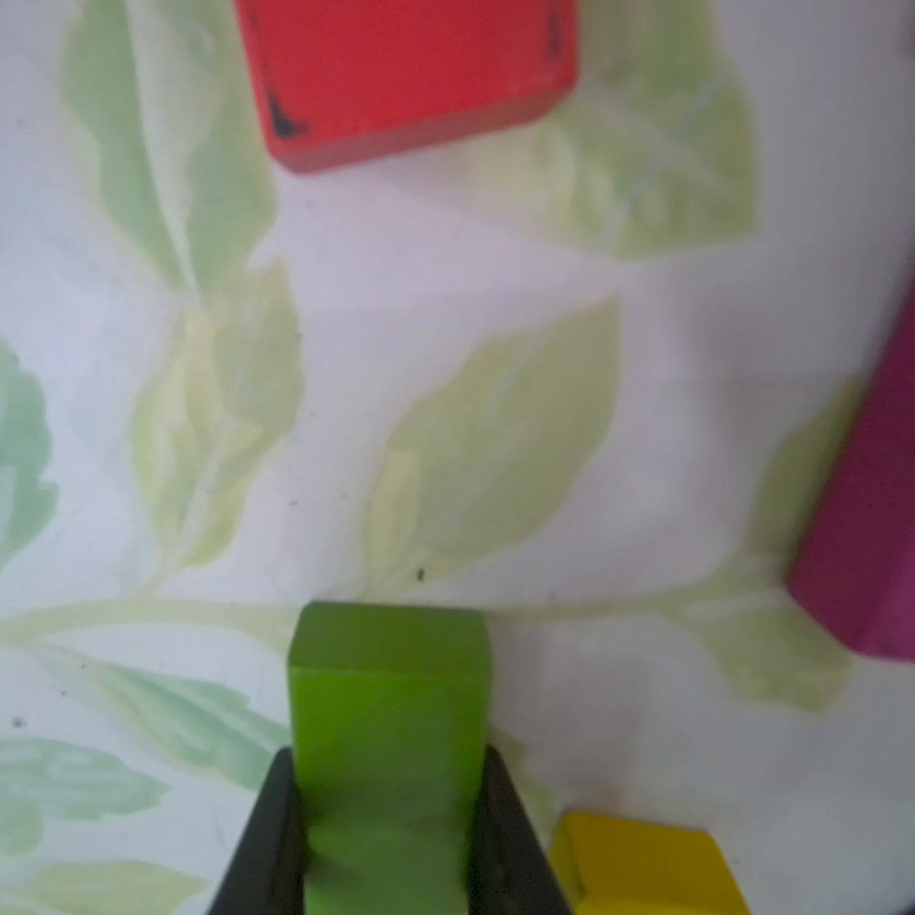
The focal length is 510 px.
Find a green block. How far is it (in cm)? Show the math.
Position in the image: (385, 669)
Opposite edges: (293, 759), (483, 759)
Apparent span = 483 - 293 = 190 px
Actual span ≈ 2.9 cm
Depth = focal length · actual span / apparent span = 510 · 2.9 / 190 = 7.8 cm
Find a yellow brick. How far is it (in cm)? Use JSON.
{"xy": [629, 868], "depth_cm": 9.1}
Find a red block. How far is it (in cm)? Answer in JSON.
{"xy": [375, 78], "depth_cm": 4.8}
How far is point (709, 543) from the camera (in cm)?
7.7
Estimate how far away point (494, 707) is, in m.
0.092
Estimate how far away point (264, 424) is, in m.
0.075
